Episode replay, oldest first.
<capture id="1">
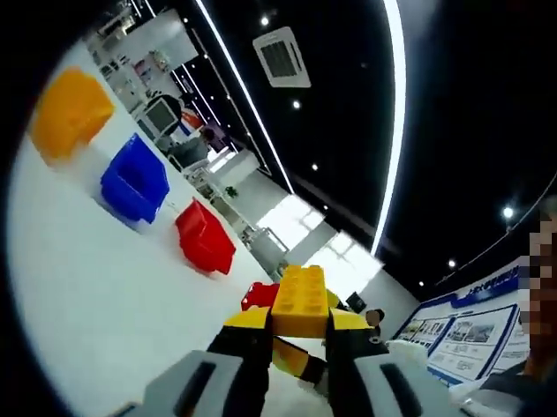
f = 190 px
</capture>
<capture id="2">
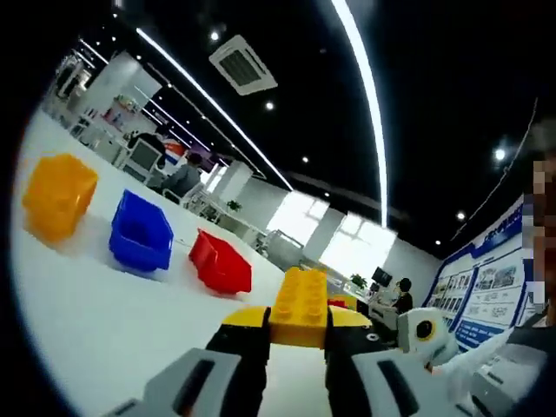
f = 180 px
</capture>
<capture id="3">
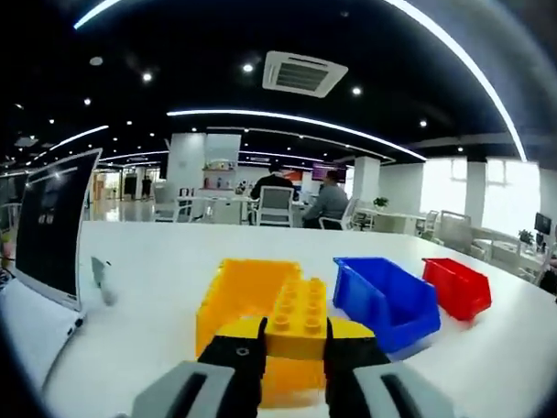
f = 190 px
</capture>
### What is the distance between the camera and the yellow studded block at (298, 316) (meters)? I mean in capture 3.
0.09 m

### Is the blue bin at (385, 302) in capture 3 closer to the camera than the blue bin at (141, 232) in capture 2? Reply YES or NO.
YES

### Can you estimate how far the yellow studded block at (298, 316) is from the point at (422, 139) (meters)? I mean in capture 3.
5.08 m

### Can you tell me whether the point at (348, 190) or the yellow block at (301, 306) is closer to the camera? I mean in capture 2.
the yellow block at (301, 306)

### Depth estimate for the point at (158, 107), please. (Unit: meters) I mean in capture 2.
3.59 m

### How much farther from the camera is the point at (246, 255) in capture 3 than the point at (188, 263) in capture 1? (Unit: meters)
0.21 m

